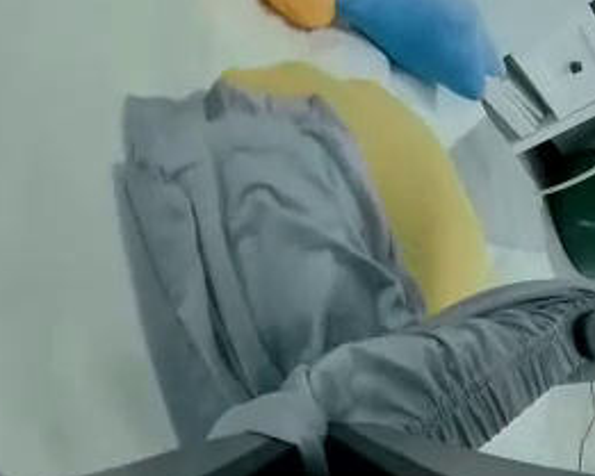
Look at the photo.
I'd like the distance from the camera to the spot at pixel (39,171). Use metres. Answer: About 0.183 metres.
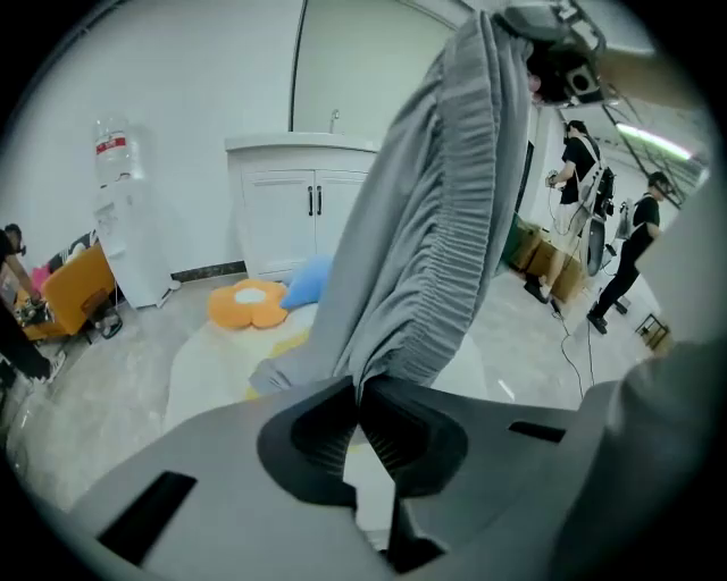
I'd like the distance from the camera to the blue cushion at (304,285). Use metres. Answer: About 0.573 metres.
